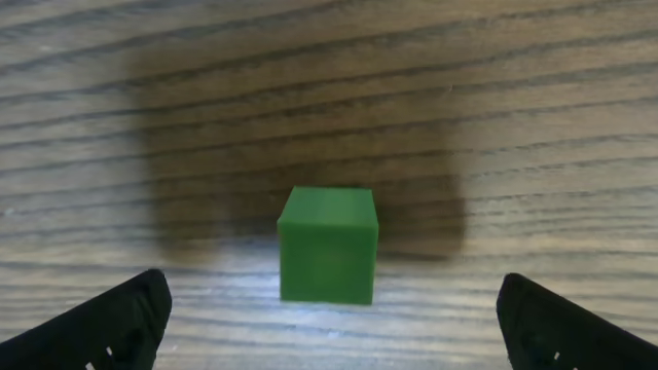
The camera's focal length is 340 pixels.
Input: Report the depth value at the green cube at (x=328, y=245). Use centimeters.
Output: That's 8.9 centimeters.
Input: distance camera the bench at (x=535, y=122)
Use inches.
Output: It's roughly 4.1 inches from the lens.
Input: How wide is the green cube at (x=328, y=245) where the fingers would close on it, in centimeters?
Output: I'd say 2.6 centimeters.
